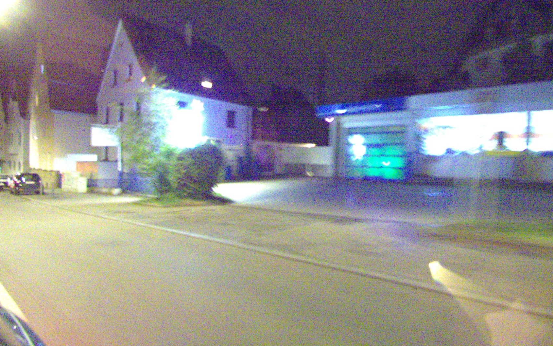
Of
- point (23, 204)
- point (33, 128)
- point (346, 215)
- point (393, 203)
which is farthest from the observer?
point (33, 128)

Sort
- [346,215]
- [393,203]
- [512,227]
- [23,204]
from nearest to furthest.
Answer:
[512,227] → [346,215] → [393,203] → [23,204]

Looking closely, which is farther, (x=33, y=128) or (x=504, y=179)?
(x=33, y=128)

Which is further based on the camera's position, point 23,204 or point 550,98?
point 23,204

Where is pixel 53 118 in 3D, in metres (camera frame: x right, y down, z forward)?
(-20.27, -4.87, 29.97)

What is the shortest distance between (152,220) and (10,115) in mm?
44317

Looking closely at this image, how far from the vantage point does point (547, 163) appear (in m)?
13.7

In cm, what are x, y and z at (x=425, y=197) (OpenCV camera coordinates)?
(550, 87, 1194)

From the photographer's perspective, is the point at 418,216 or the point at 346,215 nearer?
the point at 418,216

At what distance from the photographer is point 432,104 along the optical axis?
15699 millimetres

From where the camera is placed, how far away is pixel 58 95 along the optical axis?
30.2 metres

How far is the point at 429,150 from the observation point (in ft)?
55.7

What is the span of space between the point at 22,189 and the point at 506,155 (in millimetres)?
29160

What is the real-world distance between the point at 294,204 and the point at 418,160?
8.50 meters

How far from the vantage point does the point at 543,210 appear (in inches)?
351

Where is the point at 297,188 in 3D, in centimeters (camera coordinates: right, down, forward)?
(103, 75, 1623)

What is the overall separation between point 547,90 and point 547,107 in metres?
1.06

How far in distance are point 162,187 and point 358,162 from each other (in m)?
13.5

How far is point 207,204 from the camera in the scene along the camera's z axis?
44.0ft

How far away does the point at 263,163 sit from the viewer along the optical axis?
2152cm

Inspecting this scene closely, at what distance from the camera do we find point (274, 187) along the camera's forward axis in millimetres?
16703

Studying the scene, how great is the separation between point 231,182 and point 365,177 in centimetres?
797

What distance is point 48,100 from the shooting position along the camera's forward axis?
30.8 metres
